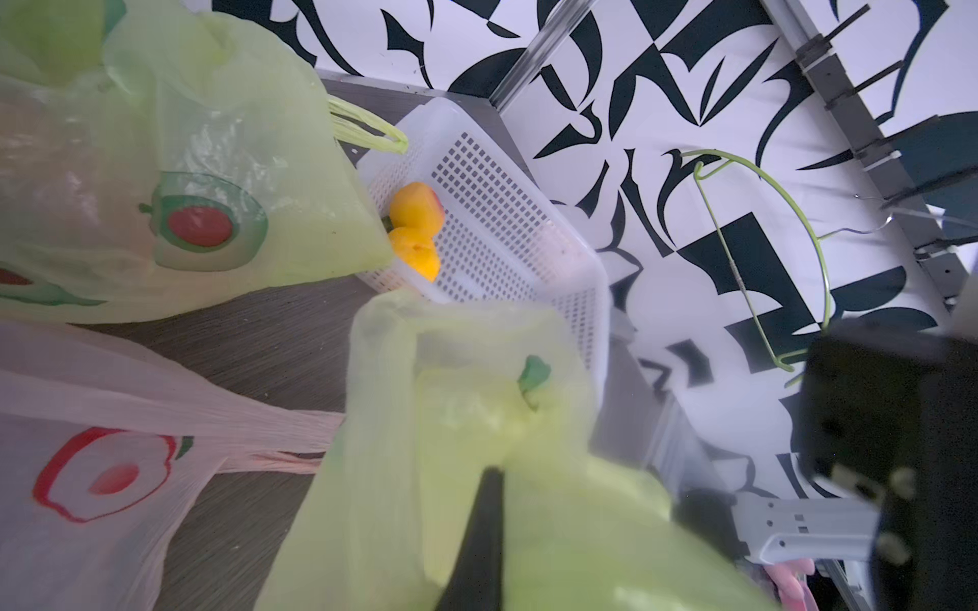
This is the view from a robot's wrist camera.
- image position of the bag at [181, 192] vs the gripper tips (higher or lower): higher
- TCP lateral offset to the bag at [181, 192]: left 138 mm
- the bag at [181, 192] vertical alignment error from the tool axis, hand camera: up 58 mm
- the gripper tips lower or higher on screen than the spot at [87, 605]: higher
